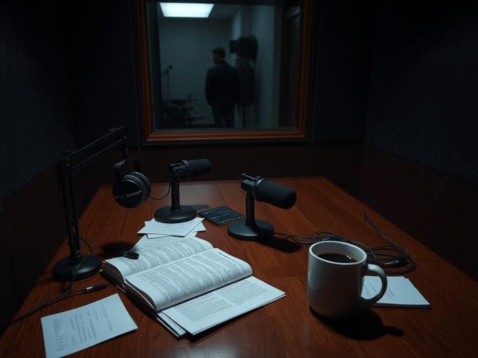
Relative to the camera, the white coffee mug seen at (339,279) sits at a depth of 69.7 cm.
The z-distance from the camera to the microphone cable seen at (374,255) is 91.3 cm.
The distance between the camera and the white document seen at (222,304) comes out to 76.4 cm.
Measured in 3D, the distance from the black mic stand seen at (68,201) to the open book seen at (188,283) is 23.9 cm.
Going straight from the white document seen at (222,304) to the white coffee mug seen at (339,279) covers 17.9 cm.
